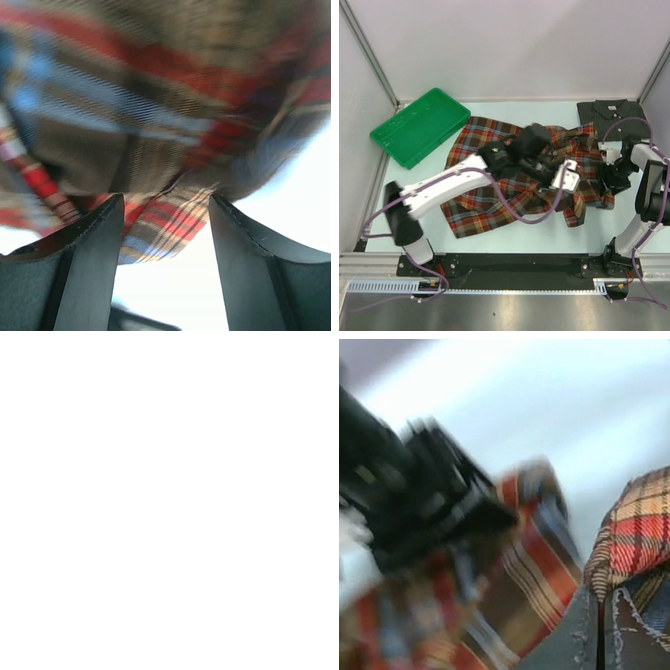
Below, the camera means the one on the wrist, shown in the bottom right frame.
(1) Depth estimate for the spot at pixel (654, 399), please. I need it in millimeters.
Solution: Roughly 449 millimeters.
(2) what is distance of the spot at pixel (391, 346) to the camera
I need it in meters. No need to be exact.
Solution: Close to 0.66 meters.
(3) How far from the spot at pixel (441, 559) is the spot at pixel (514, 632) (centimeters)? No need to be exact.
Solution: Approximately 10 centimeters.
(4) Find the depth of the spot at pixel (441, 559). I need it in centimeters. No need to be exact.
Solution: Its depth is about 49 centimeters.
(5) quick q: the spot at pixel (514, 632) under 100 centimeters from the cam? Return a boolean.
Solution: True
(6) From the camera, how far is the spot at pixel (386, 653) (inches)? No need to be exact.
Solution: 20 inches.
